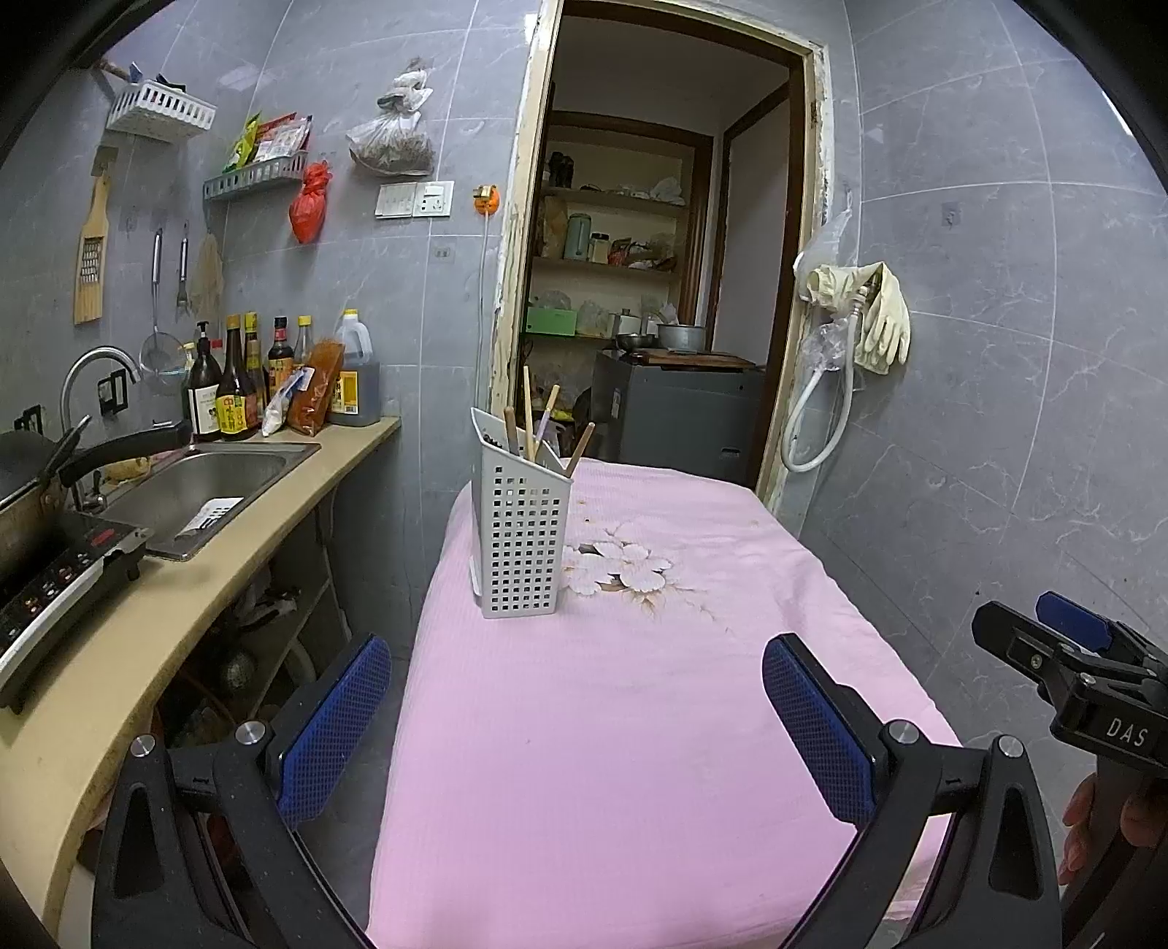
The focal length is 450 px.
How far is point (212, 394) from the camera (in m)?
0.685
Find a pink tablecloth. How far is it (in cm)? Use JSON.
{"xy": [621, 729], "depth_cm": 30.0}
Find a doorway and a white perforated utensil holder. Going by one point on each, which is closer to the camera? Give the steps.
Doorway: pixel (656, 292), depth ≈ 212.0 cm
White perforated utensil holder: pixel (522, 540), depth ≈ 37.5 cm
Depths: 37.5 < 212.0
Answer: white perforated utensil holder
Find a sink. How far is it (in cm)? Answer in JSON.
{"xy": [198, 481], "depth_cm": 67.8}
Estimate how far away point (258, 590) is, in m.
0.803
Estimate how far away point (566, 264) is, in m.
2.031
